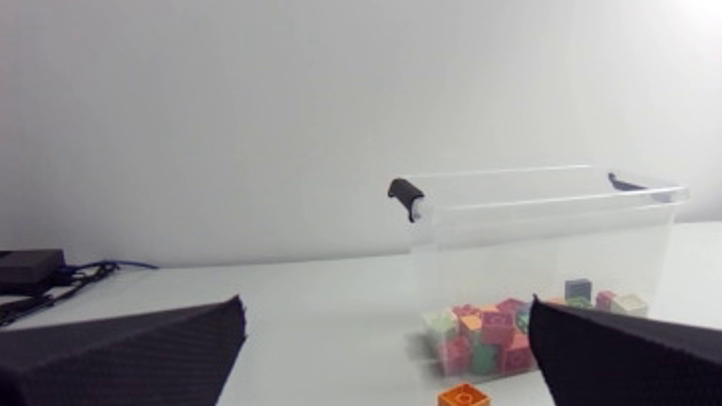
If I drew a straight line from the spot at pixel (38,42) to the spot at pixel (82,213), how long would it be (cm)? Roughly 36.0 cm.
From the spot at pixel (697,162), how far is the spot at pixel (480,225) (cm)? 86.1 cm
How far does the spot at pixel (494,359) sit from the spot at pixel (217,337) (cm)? Estimated: 35.3 cm.
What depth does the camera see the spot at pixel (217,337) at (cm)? Approximately 9.7 cm.
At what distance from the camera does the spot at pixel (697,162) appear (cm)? Approximately 83.9 cm.
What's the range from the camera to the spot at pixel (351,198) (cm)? That's 80.0 cm.
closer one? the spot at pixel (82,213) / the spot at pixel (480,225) Closer: the spot at pixel (480,225)
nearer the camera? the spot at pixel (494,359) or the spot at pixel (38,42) Closer: the spot at pixel (494,359)
